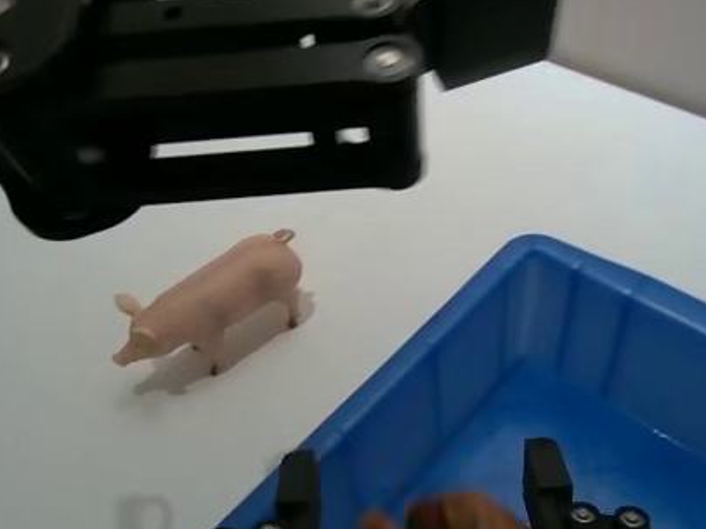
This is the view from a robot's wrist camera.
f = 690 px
Checking the peach-pink pig doll at pixel (214, 307) against the blue box at pixel (680, 385), the one with less depth is the blue box.
Pixel (172, 257) appears at a camera distance of 39.5 centimetres.
The distance between the lens and the white table at pixel (23, 455) is 31.0 centimetres.
Looking at pixel (464, 463) and pixel (132, 370), the one further back is pixel (132, 370).
The distance from the camera to pixel (143, 285) is 38.0 centimetres.
The range from the camera to pixel (555, 127) is 44.6 centimetres.
Looking at pixel (165, 401) and pixel (193, 214), what sits nearer the lens is pixel (165, 401).
